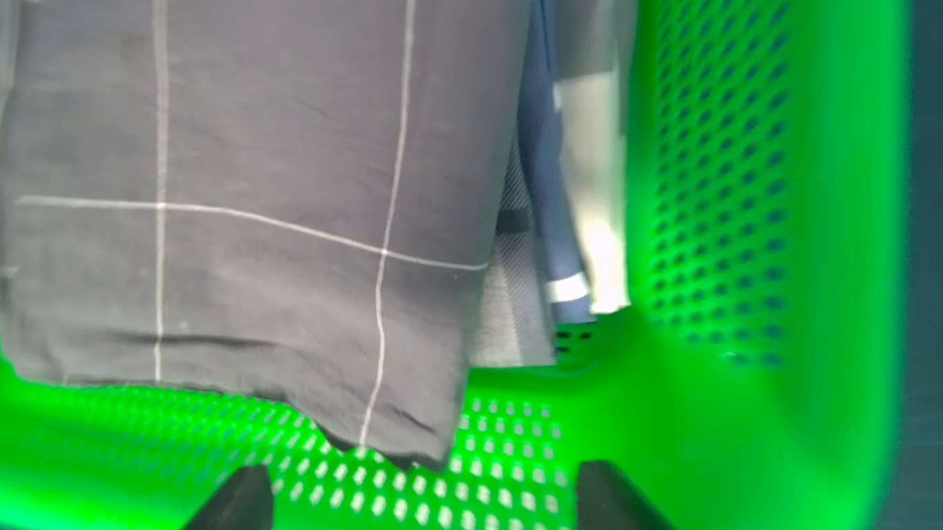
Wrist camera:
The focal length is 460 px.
[request] sideways move needed to align with the green basket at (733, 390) in meters?
[reply] right 0.093
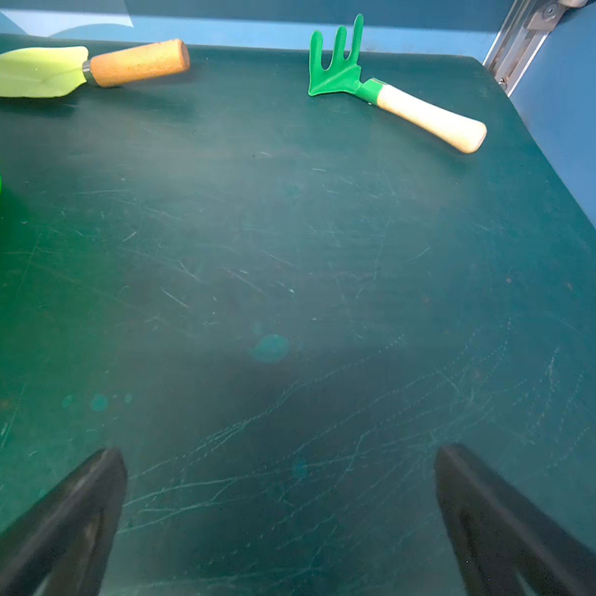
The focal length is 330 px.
[request] sideways move needed to align with the yellow shovel in meters?
[reply] left 0.222
